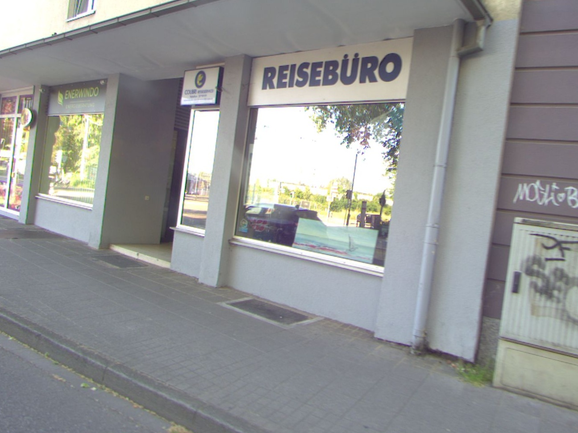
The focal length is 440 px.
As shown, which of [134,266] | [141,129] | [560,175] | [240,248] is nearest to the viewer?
[560,175]

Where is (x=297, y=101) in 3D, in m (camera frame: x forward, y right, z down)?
(5.64, 0.12, -1.42)

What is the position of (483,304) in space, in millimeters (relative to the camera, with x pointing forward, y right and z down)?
(3809, 1745, 762)

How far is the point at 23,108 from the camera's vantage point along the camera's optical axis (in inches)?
462

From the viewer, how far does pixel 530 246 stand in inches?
135

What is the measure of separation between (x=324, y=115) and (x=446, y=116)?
2887 millimetres

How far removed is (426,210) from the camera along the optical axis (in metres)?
4.26

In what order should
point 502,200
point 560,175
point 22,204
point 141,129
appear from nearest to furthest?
point 560,175
point 502,200
point 141,129
point 22,204

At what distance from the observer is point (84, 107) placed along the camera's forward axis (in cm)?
955

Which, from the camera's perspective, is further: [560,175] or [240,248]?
[240,248]

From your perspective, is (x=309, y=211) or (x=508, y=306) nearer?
(x=508, y=306)

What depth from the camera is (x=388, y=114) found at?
602cm

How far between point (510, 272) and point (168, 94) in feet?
24.6

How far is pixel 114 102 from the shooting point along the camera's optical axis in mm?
8440

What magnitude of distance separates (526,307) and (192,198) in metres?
5.12

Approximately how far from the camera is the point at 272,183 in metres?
5.95

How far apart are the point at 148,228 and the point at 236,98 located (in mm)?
4030

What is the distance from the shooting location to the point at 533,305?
339 cm

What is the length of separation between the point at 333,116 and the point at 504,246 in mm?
3632

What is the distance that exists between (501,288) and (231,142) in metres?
3.97

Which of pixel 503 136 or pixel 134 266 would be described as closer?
pixel 503 136

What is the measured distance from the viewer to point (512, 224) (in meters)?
3.79

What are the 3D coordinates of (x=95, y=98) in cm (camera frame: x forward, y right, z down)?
(932, -388, -230)
